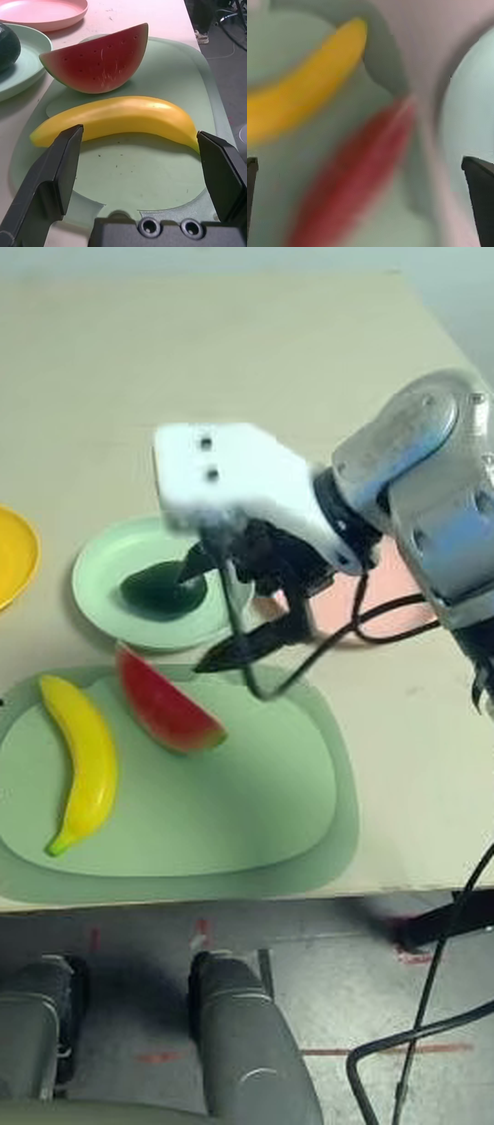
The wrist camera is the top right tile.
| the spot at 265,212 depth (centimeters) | 25 |
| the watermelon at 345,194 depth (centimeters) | 23 |
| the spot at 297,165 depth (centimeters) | 26 |
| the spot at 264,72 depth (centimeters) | 27 |
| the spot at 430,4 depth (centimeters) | 29 |
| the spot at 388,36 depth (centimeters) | 28 |
